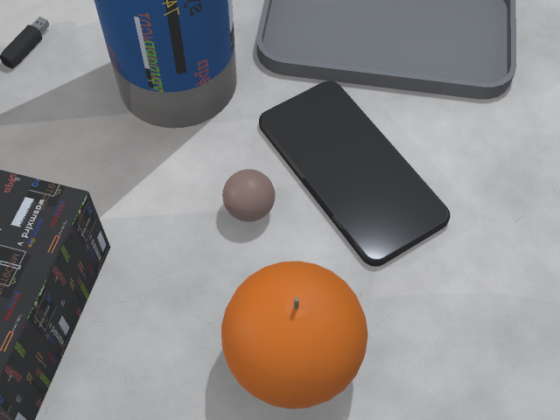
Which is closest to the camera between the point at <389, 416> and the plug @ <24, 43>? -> The point at <389, 416>
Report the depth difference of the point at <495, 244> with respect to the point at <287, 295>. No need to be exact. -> 4 in
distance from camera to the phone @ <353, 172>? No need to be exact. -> 20 in
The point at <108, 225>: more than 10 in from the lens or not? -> Yes
